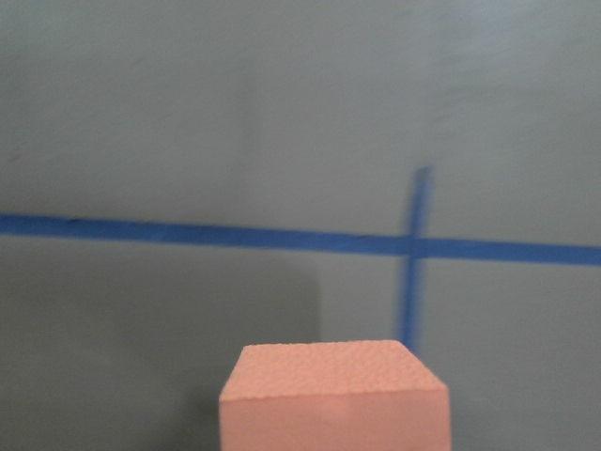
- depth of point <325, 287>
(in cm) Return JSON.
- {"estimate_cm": 21.4}
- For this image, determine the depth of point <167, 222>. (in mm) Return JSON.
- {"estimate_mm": 211}
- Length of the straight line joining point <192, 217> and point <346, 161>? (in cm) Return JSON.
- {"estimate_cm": 8.1}
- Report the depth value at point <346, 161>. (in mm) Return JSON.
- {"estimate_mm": 218}
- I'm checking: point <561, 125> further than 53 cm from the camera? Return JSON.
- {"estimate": false}
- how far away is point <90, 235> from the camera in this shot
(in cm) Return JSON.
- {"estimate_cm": 20.8}
